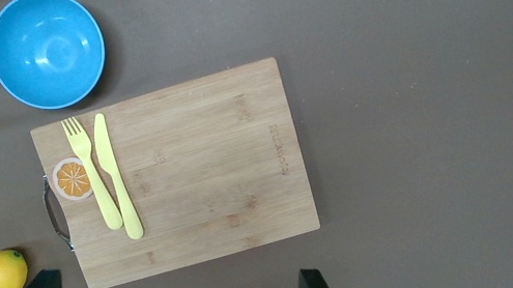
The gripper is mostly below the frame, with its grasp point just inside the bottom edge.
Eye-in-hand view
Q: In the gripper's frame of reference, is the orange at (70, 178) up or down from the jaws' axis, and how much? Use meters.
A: Down: 0.037m
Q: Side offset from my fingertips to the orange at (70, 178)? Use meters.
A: Left: 0.167m
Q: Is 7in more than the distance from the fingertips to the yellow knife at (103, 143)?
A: No
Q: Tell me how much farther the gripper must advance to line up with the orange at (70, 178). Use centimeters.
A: 35.5cm
